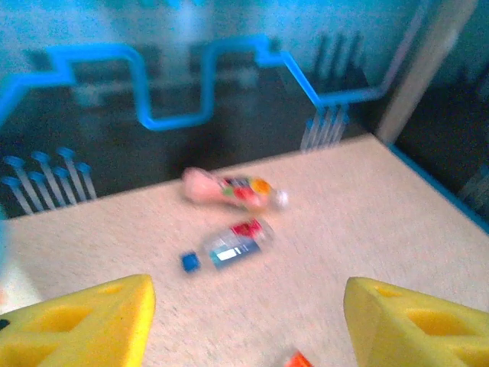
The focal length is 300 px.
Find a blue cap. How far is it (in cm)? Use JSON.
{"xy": [191, 263], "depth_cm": 47.5}
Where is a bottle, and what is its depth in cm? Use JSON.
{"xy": [250, 193], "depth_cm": 57.3}
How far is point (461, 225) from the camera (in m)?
0.66
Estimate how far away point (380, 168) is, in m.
0.77
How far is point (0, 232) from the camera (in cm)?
51.4
